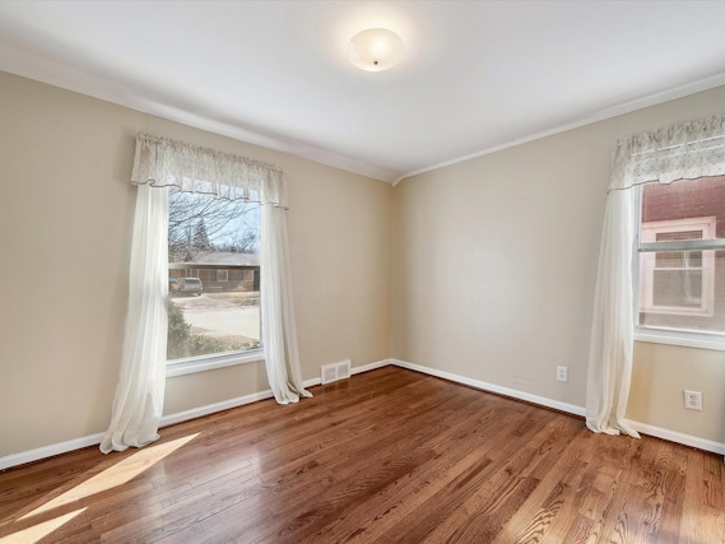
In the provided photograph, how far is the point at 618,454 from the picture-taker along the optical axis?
223 centimetres

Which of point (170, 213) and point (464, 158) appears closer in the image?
point (170, 213)

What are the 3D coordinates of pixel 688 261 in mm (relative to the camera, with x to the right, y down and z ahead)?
(2378, -75, 2386)

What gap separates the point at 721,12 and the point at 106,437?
4.34 m

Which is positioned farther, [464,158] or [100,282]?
[464,158]

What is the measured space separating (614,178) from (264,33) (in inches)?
105

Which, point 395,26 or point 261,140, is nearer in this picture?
point 395,26

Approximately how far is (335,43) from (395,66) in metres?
0.42

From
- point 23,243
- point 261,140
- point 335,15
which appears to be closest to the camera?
point 335,15

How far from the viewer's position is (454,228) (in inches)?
147

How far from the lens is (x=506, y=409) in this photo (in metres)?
2.96

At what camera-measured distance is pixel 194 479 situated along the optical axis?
1.95m

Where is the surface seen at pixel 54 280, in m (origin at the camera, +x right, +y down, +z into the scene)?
(-2.05, 0.06, 2.15)

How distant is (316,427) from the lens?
2617mm

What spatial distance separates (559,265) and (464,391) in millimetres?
1564

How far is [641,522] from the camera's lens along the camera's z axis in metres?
1.63

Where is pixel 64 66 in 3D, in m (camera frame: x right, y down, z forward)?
(-1.93, -1.33, 2.09)

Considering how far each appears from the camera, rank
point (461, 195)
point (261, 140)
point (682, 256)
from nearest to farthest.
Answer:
point (682, 256) → point (261, 140) → point (461, 195)

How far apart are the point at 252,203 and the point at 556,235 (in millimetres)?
2824

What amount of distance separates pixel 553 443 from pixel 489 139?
8.77 feet

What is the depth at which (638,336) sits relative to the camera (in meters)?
2.51

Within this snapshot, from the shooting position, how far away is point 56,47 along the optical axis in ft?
6.29

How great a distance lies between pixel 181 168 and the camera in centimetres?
258
